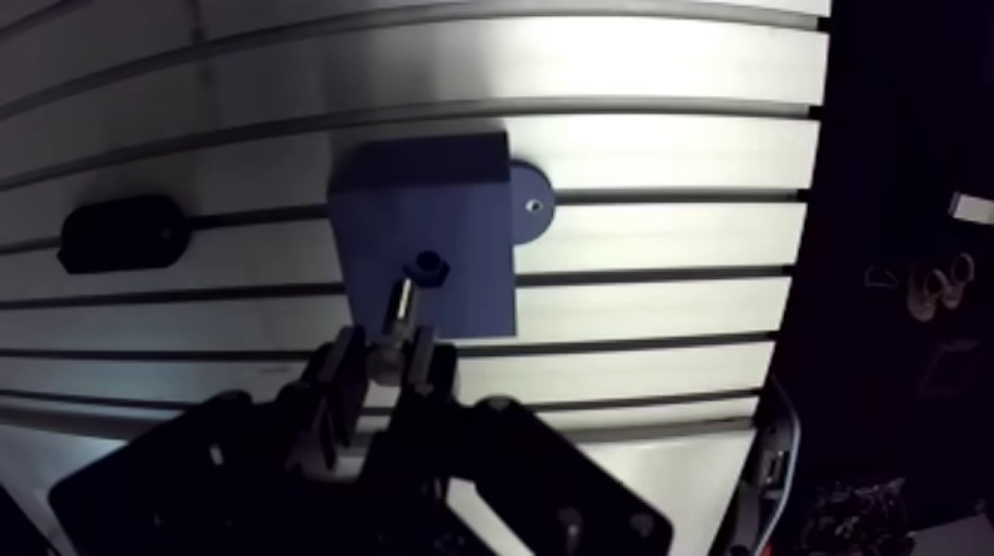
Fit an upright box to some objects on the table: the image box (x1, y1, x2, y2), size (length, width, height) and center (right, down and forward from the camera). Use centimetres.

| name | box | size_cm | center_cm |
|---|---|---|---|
| black plastic part | [58, 195, 192, 274] | [9.9, 4.0, 2.5] | [-23.1, -2.8, 29.2] |

